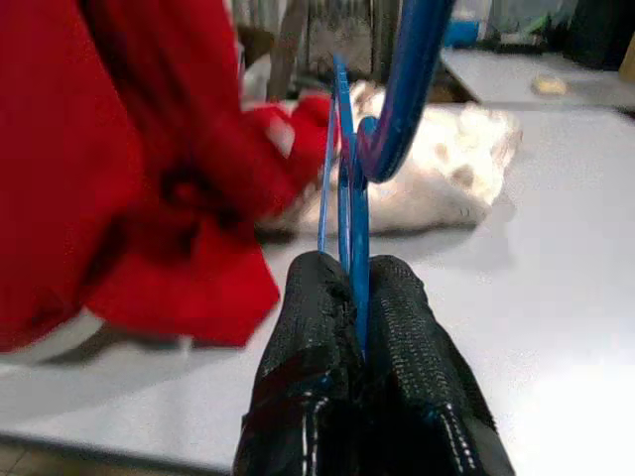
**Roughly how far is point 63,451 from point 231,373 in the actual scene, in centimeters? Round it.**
The distance is about 10 centimeters.

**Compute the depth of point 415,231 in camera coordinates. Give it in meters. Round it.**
The camera is 0.38 meters from point 415,231.

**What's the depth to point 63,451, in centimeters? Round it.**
Close to 22 centimeters.

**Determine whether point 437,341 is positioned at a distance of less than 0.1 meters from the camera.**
Yes

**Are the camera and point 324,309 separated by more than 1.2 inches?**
Yes

